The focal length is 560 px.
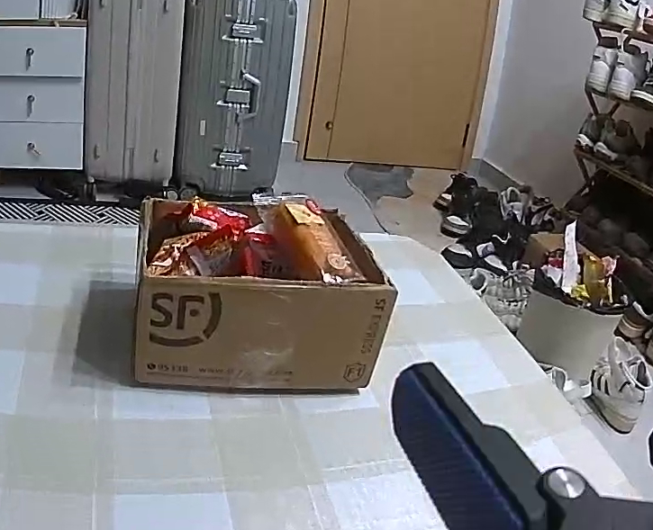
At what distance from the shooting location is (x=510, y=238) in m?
2.39

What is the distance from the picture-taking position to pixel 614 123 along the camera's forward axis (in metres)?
2.24

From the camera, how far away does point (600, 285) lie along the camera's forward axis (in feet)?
4.87

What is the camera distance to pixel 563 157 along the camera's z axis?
2.90 metres

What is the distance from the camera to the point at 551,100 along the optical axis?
9.676 feet

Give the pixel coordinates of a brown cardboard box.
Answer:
(259,323)

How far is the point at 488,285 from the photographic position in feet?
6.79
